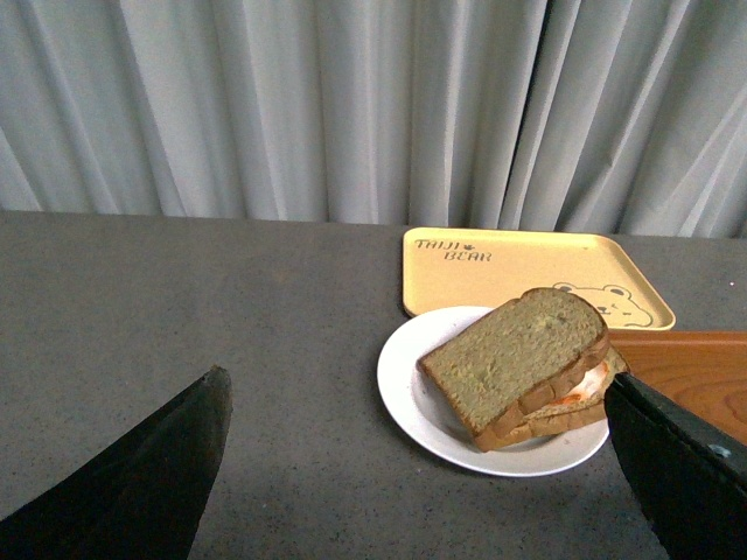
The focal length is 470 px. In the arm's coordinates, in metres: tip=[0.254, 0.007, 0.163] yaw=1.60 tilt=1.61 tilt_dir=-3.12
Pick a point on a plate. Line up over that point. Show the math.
Plate: pixel (468, 454)
Spot straight below the gripper: below the image
Error right in the image ≈ 0.070 m
Error up in the image ≈ 0.167 m
Image right, in the arm's axes = (cos(yaw), sin(yaw)) = (cos(1.60), sin(1.60)) = (-0.029, 1.000)
Image up, in the arm's axes = (-sin(yaw), cos(yaw)) = (-1.000, -0.029)
Move = error right · image right + error up · image up = 0.070 · (-0.029, 1.000) + 0.167 · (-1.000, -0.029) = (-0.169, 0.065) m
Target = tip + move = (0.254, 0.007) + (-0.169, 0.065) = (0.085, 0.072) m
Length of the move = √((-0.169)² + 0.065²) = 0.181 m
Lined up already (within 0.02 m)? 0.181 ≥ 0.02, so no
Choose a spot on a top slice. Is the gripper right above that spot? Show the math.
Top slice: pixel (512, 349)
Spot straight below the gripper: below the image
Error right in the image ≈ 0.112 m
Error up in the image ≈ 0.234 m
Image right, in the arm's axes = (cos(yaw), sin(yaw)) = (cos(1.60), sin(1.60)) = (-0.029, 1.000)
Image up, in the arm's axes = (-sin(yaw), cos(yaw)) = (-1.000, -0.029)
Move = error right · image right + error up · image up = 0.112 · (-0.029, 1.000) + 0.234 · (-1.000, -0.029) = (-0.237, 0.105) m
Target = tip + move = (0.254, 0.007) + (-0.237, 0.105) = (0.017, 0.112) m
Length of the move = √((-0.237)² + 0.105²) = 0.259 m
Lined up (within 0.02 m)? 0.259 ≥ 0.02, so no
